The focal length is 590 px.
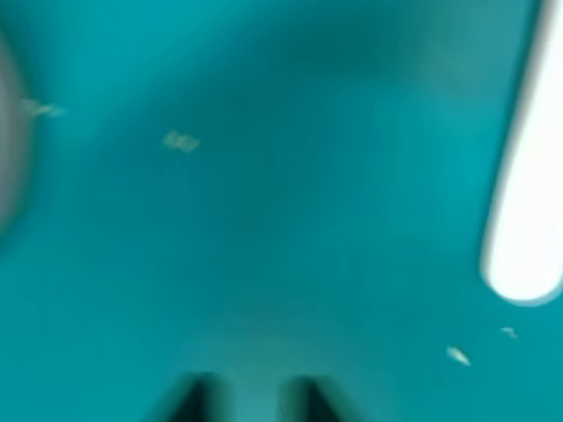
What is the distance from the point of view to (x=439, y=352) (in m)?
0.179

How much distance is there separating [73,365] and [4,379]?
27 mm

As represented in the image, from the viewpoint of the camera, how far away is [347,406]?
187mm

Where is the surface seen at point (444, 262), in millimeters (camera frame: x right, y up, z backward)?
(47, -15, -173)

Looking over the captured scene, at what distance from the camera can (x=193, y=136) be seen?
17.5cm

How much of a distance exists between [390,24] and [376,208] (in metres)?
0.052

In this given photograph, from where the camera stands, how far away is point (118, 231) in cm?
18.4

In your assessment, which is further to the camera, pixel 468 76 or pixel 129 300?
pixel 129 300

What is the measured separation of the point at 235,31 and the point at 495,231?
0.305ft

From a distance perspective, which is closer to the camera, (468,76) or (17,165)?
(468,76)

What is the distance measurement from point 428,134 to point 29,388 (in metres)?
0.157

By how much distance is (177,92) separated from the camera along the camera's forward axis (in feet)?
0.566

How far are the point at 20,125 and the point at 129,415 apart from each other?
0.336ft

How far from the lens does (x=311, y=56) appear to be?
0.166m

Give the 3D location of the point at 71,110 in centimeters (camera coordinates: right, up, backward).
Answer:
(-6.5, 3.1, -17.8)

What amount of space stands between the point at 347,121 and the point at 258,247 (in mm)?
46

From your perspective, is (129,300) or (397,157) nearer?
(397,157)

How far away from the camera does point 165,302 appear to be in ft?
0.614

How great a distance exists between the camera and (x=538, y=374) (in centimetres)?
17.7

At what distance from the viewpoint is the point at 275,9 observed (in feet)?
0.538

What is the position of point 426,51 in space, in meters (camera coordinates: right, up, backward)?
(0.040, 0.044, -0.161)
